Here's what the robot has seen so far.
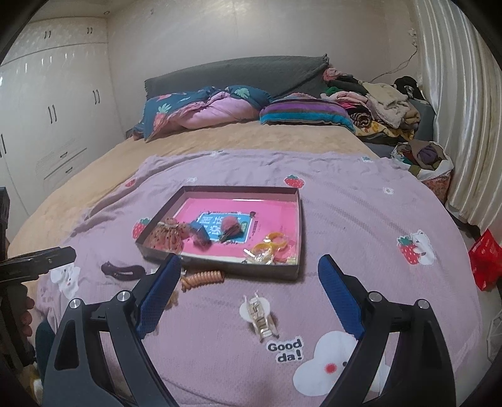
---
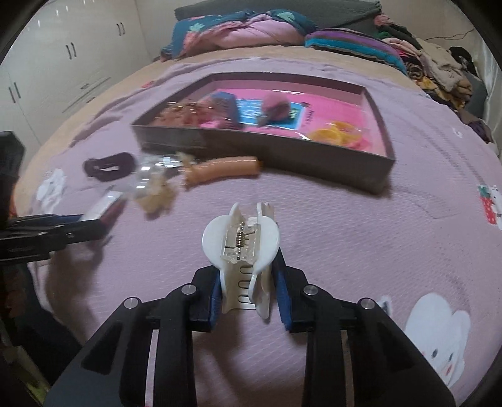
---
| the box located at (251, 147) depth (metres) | 0.17 |
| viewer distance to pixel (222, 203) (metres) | 0.16 |
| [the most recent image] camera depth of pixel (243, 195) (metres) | 0.16 |
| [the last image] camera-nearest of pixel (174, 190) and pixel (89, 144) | pixel (174, 190) |
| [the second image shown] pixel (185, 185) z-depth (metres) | 0.18 |
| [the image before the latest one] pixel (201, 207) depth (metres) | 0.47 |
